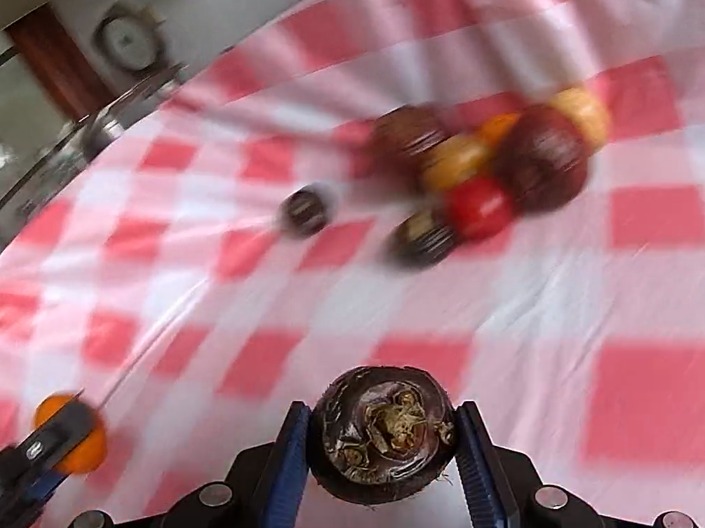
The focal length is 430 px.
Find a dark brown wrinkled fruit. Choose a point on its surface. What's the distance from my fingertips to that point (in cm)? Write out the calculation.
Where the fingertips would meet: at (387, 427), depth ≈ 12.9 cm
Dark brown wrinkled fruit: at (381, 426), depth ≈ 10.9 cm
Ahead = object depth - fingertip depth = 10.9 - 12.9 = -2.0 cm
Right of the fingertips ≈ -0.2 cm
Down from the fingertips ≈ -0.6 cm
Straight-line distance = √(ahead² + right² + down²) = √((-2.0)² + (-0.2)² + (-0.6)²) = 2.1 cm
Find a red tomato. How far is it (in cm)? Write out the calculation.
Location: (479, 208)
Opposite edges: (450, 222), (506, 193)
Size in the image = √((506 - 450)² + (222 - 193)²) = 63 px
Physical size ≈ 3.6 cm
Depth = focal length · physical size / size in the image = 430 · 3.6 / 63 = 24.6 cm
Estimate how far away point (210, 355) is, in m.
0.31
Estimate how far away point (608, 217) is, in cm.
21.3
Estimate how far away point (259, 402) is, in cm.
24.4
